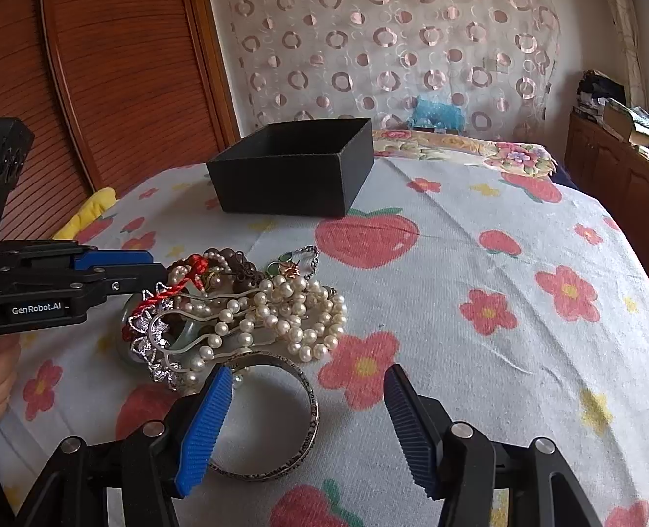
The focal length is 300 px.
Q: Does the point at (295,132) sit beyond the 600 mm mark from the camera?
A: no
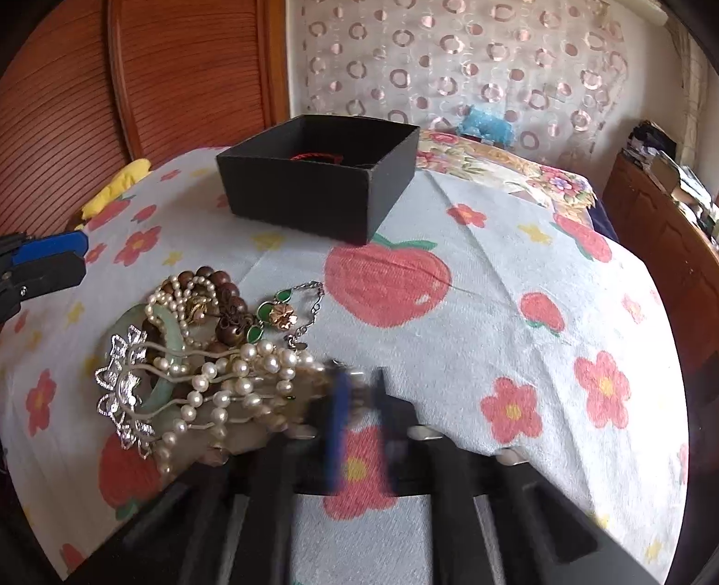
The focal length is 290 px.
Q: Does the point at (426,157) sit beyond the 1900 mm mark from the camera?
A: no
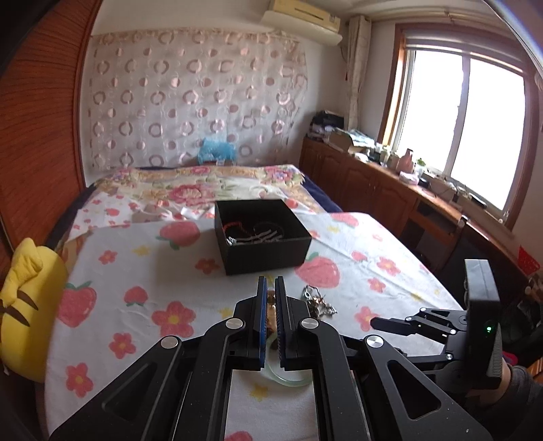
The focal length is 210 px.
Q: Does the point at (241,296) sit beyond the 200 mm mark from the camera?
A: yes
